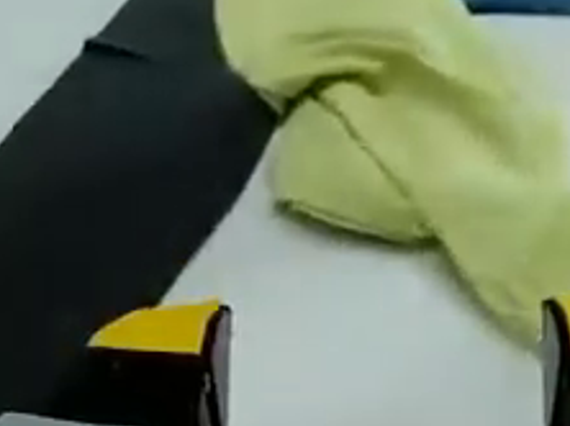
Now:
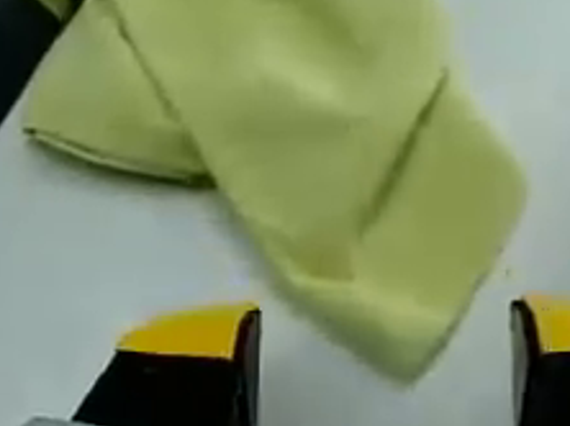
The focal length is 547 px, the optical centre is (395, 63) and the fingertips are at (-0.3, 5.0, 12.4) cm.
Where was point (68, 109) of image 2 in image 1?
[321, 187]
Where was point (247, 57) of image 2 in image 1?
[451, 161]
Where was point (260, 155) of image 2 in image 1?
[469, 228]
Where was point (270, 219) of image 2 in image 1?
[477, 269]
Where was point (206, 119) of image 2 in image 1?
[434, 202]
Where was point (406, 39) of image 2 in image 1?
[549, 152]
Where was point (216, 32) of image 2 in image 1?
[422, 140]
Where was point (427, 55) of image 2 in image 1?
[562, 163]
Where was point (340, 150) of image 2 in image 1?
[516, 225]
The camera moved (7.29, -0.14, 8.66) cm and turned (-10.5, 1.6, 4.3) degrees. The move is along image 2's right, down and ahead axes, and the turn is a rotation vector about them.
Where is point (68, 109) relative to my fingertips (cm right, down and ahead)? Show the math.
Same point in image 1: (321, 187)
Lens distortion: too large to triangulate
Depth by eye ≈ 16.1 cm
Right of the camera ≈ -11.1 cm
Down from the camera ≈ 1.5 cm
Offset = (right, down, depth) − fingertips = (-11.1, 1.5, 16.1) − (-0.3, 5.0, 12.4) = (-10.8, -3.5, 3.7) cm
Between the fingers? no
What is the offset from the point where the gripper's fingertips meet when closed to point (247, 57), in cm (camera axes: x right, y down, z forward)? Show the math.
Same point in image 1: (451, 161)
Lens distortion: small
Without the rotation = (451, 161) rotated by (10.5, -1.6, -4.3) degrees = (438, 56)
Disparity in x = 438 − 247 = 191 px
Pixels from centre = 438 − 395 = 43 px
Depth = (focal length × move right − pixels from centre × move ahead) / disparity = (547 × 7.29 − 43 × 8.66) / 191 = (3987.63 − 372.38) / 191 = 3615.25 / 191 = 18.9 cm
Right of the camera ≈ -5.3 cm
Down from the camera ≈ -0.2 cm
Offset = (right, down, depth) − fingertips = (-5.3, -0.2, 18.9) − (-0.3, 5.0, 12.4) = (-5.0, -5.2, 6.5) cm
Between the fingers? no
